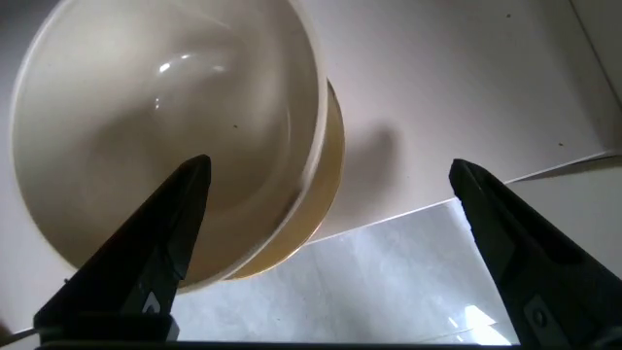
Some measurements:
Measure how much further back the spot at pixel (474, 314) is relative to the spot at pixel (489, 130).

13.8 in

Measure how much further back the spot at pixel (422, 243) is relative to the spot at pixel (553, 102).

15.2 in

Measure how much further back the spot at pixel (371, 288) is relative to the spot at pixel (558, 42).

15.7 in

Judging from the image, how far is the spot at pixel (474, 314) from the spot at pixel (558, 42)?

19.5 in

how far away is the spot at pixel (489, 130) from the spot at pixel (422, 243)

16.5 in

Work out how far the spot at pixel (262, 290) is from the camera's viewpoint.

23.8 in

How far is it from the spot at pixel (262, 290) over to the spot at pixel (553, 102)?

21.8 in

